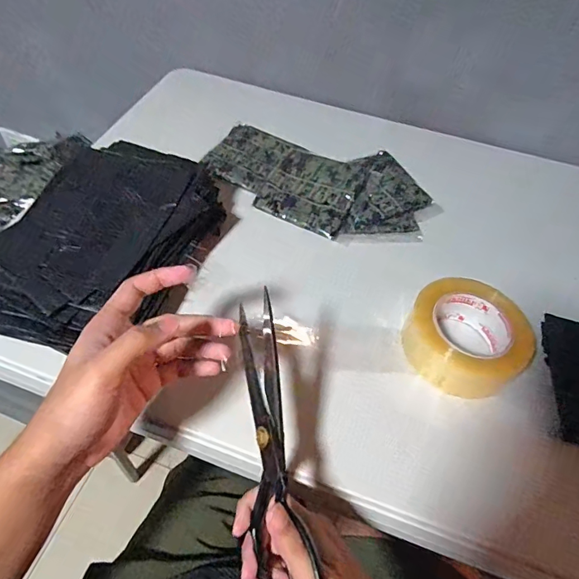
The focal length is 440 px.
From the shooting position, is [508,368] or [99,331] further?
[508,368]

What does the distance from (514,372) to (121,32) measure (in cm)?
105.3

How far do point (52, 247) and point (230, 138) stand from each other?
0.32m

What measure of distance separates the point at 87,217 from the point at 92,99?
766 millimetres

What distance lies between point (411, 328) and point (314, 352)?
0.11 metres

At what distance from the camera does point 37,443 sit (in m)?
0.28

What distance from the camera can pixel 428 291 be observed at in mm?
471

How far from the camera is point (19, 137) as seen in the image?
1092 mm

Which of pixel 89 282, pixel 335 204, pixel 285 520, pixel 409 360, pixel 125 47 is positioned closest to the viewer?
pixel 285 520

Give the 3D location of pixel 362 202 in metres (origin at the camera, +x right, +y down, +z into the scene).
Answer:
(0.098, -0.118, 0.596)

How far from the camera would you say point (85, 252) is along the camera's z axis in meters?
0.45

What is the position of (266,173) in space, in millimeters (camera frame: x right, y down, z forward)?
(-34, -167, 633)

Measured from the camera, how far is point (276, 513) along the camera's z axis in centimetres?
29.8

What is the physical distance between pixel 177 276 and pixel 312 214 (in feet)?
0.89

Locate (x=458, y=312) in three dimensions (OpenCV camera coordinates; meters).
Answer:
(0.198, 0.027, 0.516)

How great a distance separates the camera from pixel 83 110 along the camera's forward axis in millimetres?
1099

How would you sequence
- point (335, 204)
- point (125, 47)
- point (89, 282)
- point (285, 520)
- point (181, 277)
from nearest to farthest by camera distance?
1. point (285, 520)
2. point (181, 277)
3. point (89, 282)
4. point (335, 204)
5. point (125, 47)

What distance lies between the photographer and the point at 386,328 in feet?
1.66

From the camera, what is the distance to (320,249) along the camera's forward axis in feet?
1.84

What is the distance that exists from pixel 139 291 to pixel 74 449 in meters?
0.12

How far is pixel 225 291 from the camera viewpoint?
0.52m

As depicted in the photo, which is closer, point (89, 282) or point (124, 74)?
point (89, 282)

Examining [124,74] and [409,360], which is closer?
[409,360]
